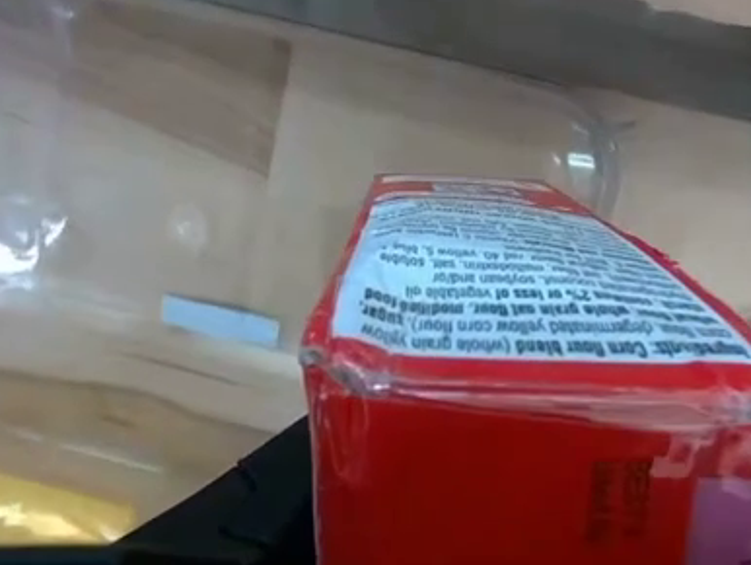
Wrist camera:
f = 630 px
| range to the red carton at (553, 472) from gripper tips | 5.8 cm |
